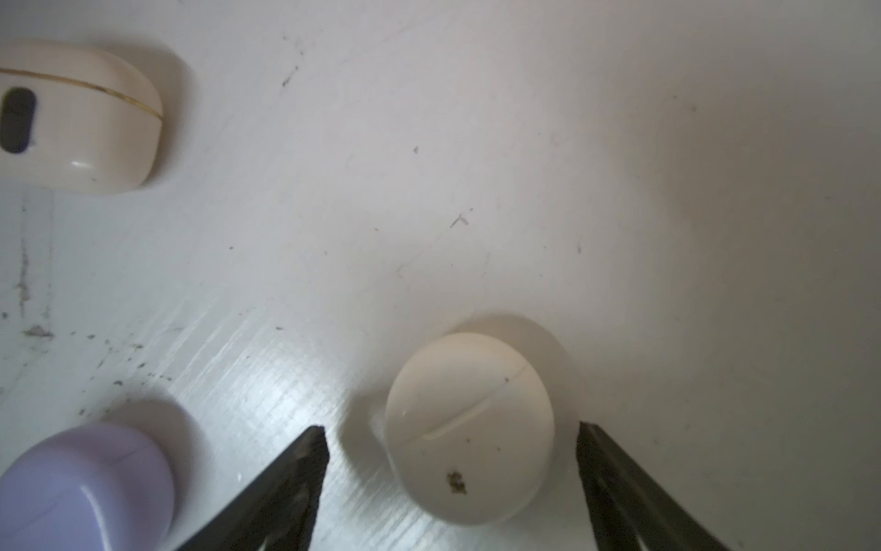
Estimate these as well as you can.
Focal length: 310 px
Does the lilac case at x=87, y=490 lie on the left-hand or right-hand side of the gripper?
left
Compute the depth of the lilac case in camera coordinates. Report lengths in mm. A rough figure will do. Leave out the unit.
89
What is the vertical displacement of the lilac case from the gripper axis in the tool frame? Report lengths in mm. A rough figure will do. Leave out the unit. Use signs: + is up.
-5
